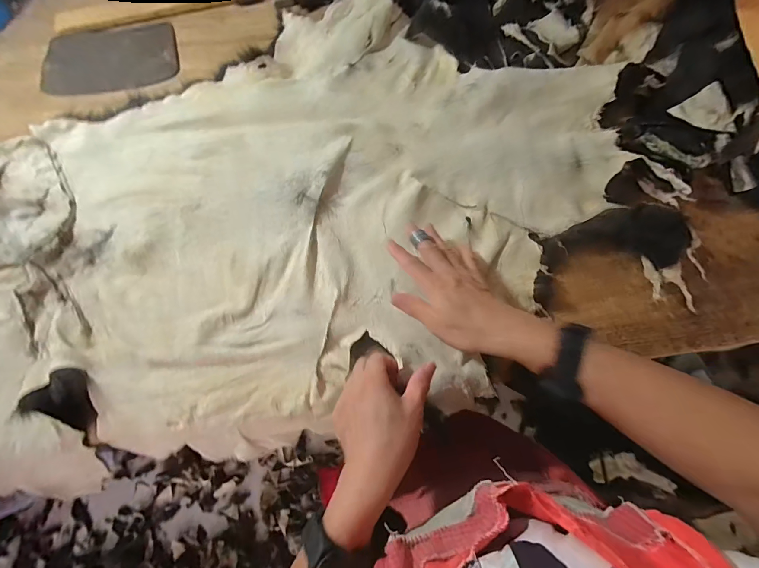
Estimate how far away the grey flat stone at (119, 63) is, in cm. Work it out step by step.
Edge pixels: (41, 69), (178, 54)
Physical span ≈ 23.0 cm
Span in the image = √((178 − 41)² + (69 − 54)²) = 138 px
Focal length ≈ 340 px
Depth = focal length × physical span / span in the image = 340 × 23.0 / 138 = 56.7 cm
